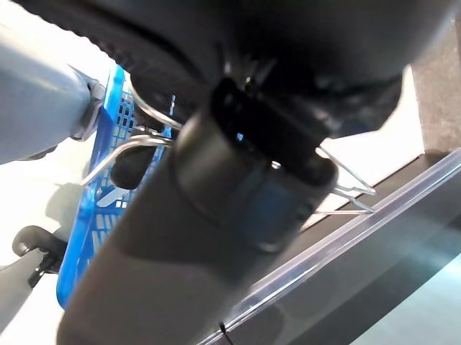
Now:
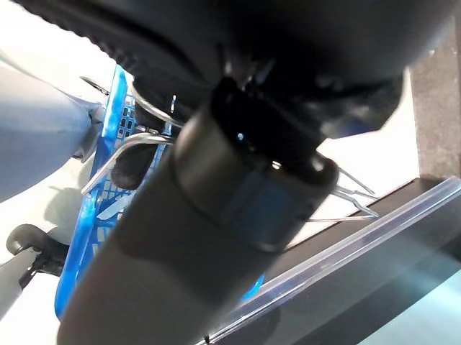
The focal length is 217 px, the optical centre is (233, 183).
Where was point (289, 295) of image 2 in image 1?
[298, 281]
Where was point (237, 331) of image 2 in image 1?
[250, 319]
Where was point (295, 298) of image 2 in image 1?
[306, 282]
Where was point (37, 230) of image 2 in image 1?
[43, 231]
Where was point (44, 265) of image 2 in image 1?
[52, 266]
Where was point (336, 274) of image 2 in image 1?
[345, 255]
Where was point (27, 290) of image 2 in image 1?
[36, 292]
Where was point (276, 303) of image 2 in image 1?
[286, 290]
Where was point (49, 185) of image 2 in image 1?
[50, 184]
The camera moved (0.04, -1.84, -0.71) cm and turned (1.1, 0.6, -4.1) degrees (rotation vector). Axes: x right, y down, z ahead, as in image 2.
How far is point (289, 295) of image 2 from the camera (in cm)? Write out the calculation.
In image 1: (298, 281)
Lens distortion: small
With the camera's turn undone = (298, 281) rotated by (-1.1, -0.6, 4.1) degrees = (289, 290)
Shift in y = 290 − 295 = -5 px, too small to triangulate
Depth by eye ≈ 48.8 cm
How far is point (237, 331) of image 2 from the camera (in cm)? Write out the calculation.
In image 1: (250, 319)
Lens distortion: small
With the camera's turn undone = (250, 319) rotated by (-1.1, -0.6, 4.1) degrees = (238, 326)
Shift in y = 326 − 331 = -5 px, too small to triangulate
Depth by eye ≈ 46.2 cm
